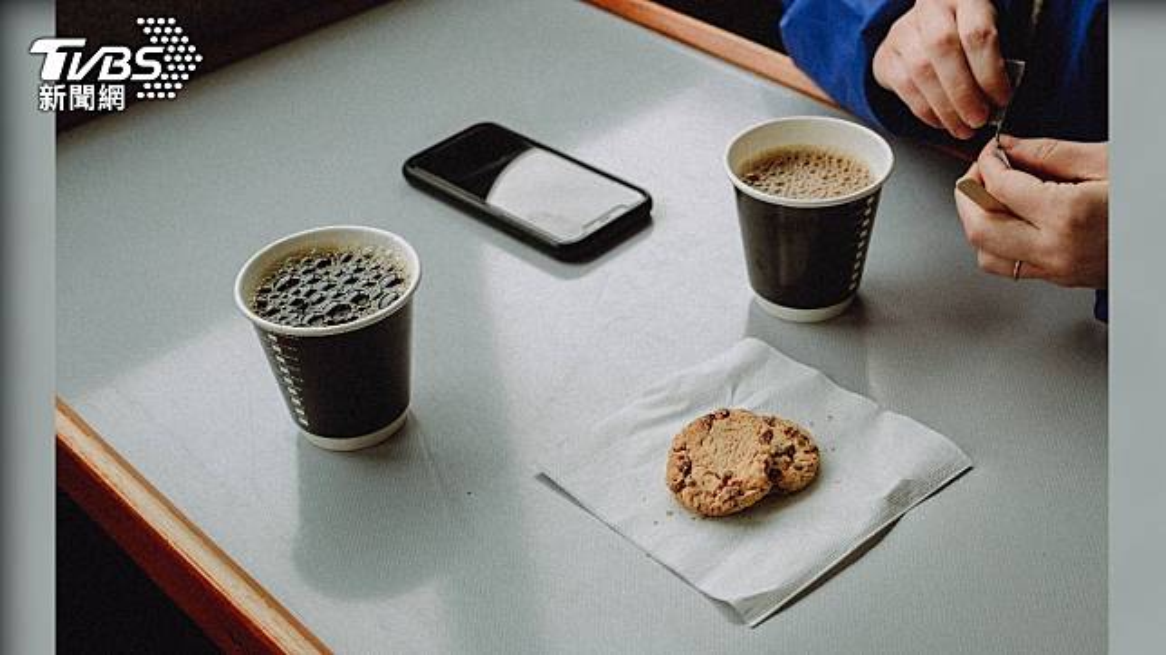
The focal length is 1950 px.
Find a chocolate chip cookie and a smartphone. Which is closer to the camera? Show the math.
Chocolate chip cookie: pixel (723, 462), depth ≈ 81.4 cm
Smartphone: pixel (531, 190), depth ≈ 99.2 cm
Depths: 81.4 < 99.2
Closer: chocolate chip cookie
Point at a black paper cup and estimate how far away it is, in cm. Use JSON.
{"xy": [343, 355], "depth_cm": 81.4}
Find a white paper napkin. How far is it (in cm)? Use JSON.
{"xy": [774, 527], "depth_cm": 79.6}
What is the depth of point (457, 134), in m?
1.05
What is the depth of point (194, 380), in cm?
88.8
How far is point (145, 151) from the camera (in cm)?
106.7
